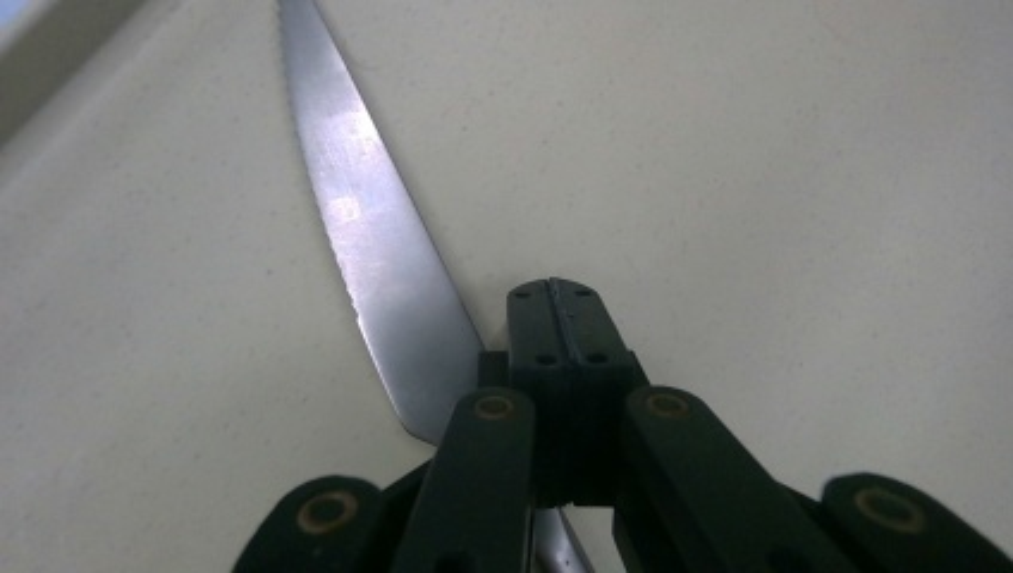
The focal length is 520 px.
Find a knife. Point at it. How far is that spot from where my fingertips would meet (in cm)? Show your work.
Where the fingertips would meet: pixel (550, 321), depth ≈ 11.4 cm
Knife: pixel (371, 256), depth ≈ 11.4 cm
Ahead = object depth - fingertip depth = 11.4 - 11.4 = 0.0 cm
Right of the fingertips ≈ -3.9 cm
Down from the fingertips ≈ -1.4 cm
Straight-line distance = sqrt(ahead^2 + right^2 + down^2) = sqrt(0.0^2 + (-3.9)^2 + (-1.4)^2) = 4.1 cm
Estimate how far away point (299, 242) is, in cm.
11.2
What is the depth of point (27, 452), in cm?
10.1
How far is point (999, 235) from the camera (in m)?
0.144
